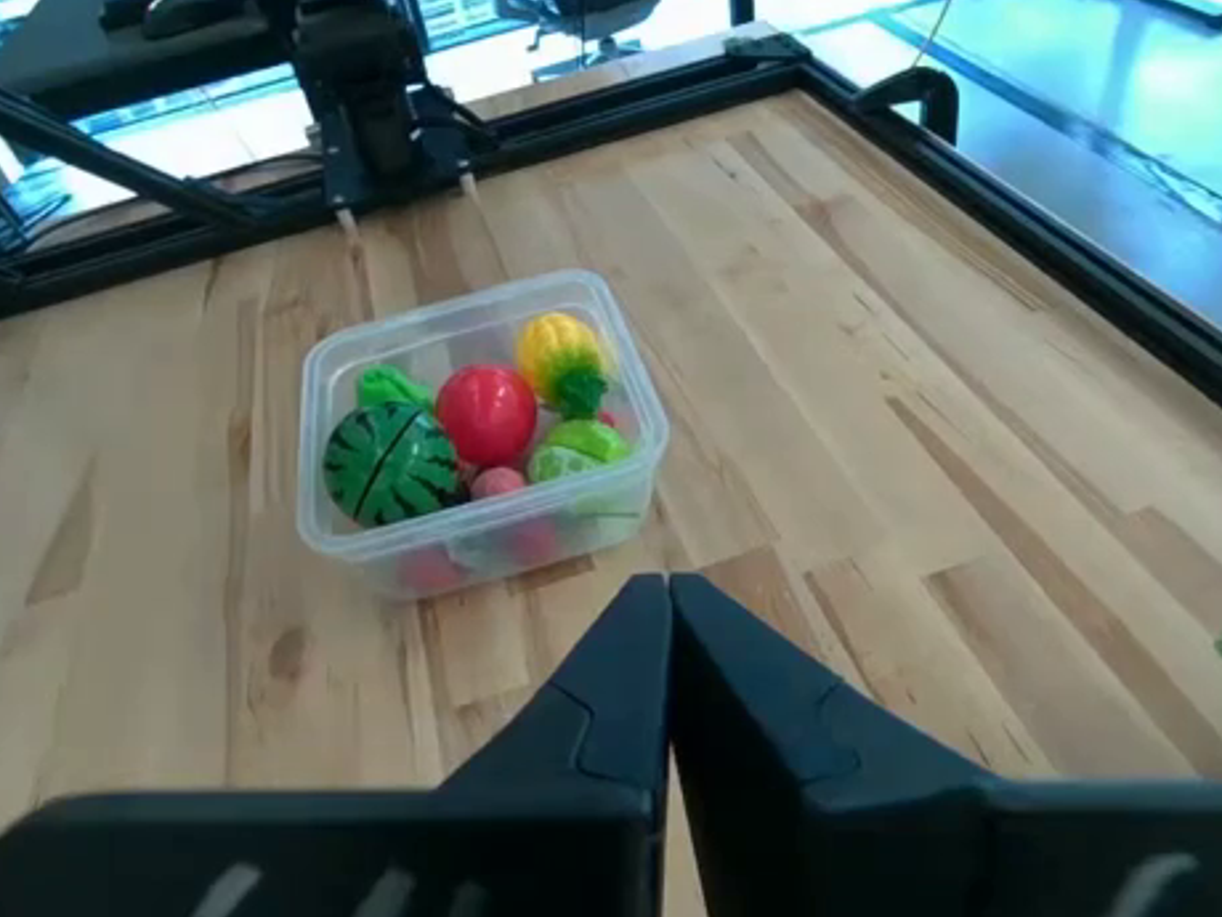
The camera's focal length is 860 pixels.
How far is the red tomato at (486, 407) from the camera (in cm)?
45.6
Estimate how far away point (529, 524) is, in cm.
39.2
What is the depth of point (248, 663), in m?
0.40
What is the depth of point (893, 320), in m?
0.51
